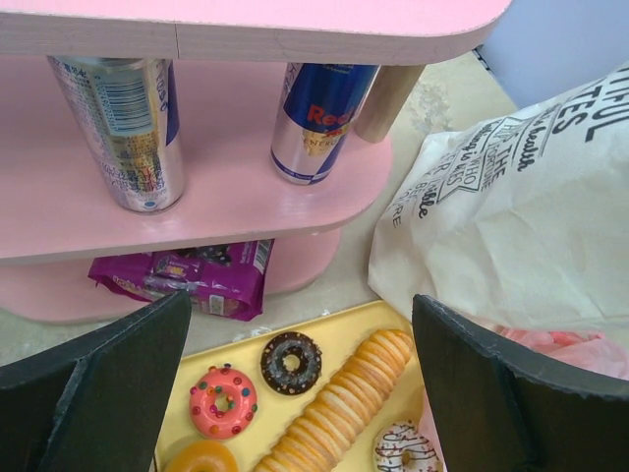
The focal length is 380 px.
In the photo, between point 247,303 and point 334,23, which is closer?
point 334,23

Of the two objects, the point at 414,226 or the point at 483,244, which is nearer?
the point at 483,244

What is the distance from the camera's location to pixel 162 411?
123 mm

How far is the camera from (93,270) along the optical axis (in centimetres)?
34.4

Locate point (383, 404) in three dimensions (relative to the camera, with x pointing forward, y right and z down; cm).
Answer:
(43.3, 7.2, 18.8)

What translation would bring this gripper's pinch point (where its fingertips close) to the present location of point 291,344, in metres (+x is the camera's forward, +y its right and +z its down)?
(0.266, -0.024, 0.090)

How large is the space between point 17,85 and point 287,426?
387 millimetres

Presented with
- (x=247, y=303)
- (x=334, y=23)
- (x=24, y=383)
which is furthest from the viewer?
(x=247, y=303)

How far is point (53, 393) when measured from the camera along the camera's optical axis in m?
0.071

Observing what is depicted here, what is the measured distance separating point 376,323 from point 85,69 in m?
0.399

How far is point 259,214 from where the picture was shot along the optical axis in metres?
0.288

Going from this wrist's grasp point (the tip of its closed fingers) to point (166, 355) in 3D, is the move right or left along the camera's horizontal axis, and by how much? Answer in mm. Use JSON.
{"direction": "left", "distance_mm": 42}

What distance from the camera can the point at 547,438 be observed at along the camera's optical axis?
0.205 feet

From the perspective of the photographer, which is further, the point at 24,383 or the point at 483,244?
the point at 483,244

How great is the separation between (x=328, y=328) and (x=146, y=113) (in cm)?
33.2

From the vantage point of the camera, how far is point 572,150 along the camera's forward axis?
28.2cm

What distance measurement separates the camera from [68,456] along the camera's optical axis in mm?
76

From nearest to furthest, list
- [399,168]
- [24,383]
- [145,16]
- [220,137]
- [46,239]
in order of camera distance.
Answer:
[24,383], [145,16], [46,239], [220,137], [399,168]

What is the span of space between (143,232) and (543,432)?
25.7 centimetres

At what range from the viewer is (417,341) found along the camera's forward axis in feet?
0.461

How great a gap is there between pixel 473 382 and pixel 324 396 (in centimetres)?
34.4

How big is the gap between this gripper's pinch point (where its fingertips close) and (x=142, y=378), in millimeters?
60

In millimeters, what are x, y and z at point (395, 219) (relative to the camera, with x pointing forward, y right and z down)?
(445, 87, -22)

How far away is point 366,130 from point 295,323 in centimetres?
23.9

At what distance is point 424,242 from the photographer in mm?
393

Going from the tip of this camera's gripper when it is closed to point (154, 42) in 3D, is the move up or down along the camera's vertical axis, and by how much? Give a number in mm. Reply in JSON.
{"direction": "up", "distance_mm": 91}

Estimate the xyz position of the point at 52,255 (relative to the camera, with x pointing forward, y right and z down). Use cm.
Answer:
(24.5, -17.4, 1.0)
